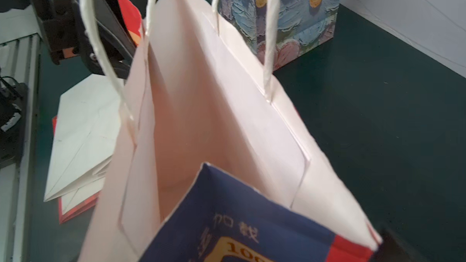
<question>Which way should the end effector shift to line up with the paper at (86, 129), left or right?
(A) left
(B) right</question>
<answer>(A)</answer>
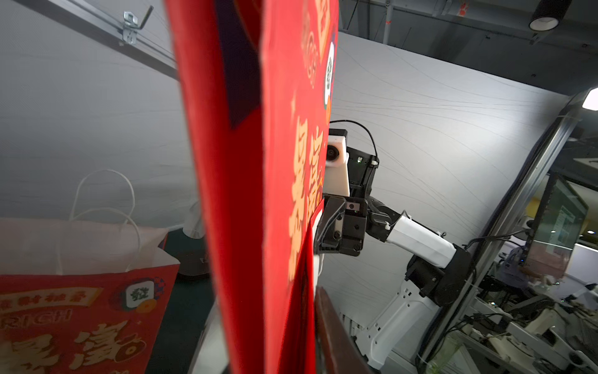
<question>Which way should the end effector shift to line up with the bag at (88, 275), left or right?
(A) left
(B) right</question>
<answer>(A)</answer>
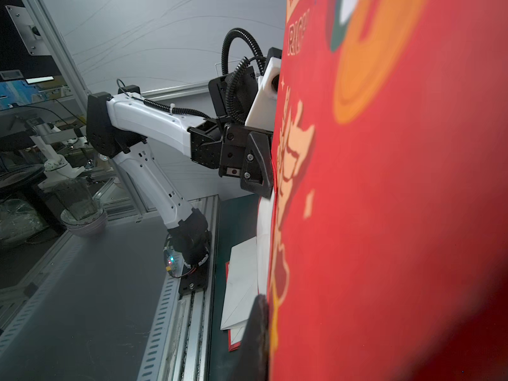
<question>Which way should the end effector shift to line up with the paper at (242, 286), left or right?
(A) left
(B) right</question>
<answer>(A)</answer>
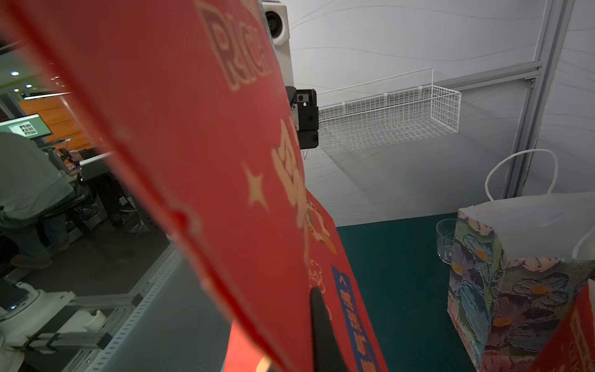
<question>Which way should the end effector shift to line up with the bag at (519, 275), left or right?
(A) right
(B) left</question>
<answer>(A)</answer>
